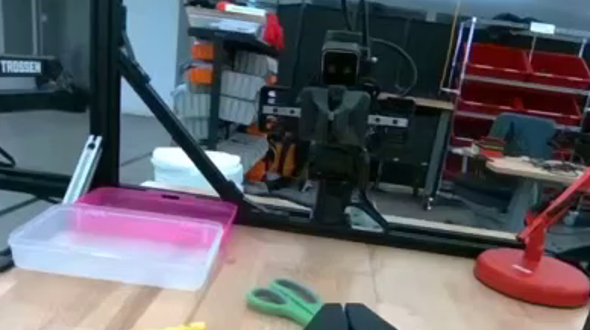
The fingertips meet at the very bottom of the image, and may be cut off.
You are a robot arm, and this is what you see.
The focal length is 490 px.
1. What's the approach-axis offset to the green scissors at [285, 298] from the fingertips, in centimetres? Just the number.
36.7
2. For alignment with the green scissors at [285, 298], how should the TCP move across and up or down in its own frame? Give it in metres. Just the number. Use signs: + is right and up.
-0.018, -0.184
